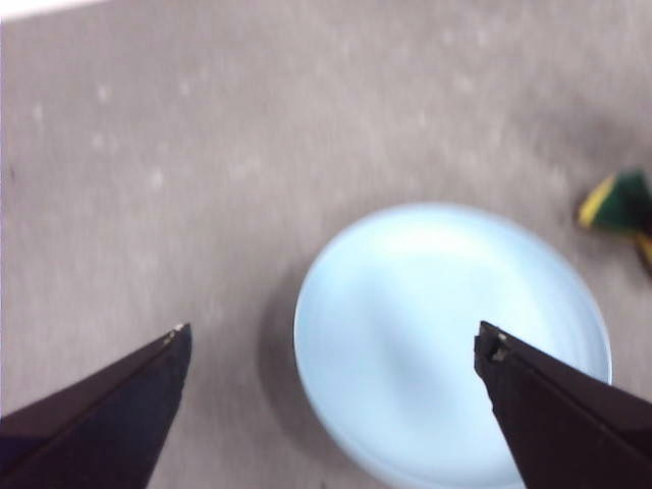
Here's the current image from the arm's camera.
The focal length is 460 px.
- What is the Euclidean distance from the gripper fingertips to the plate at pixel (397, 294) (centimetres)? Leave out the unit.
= 21.3
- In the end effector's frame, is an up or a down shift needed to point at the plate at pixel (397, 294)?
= down
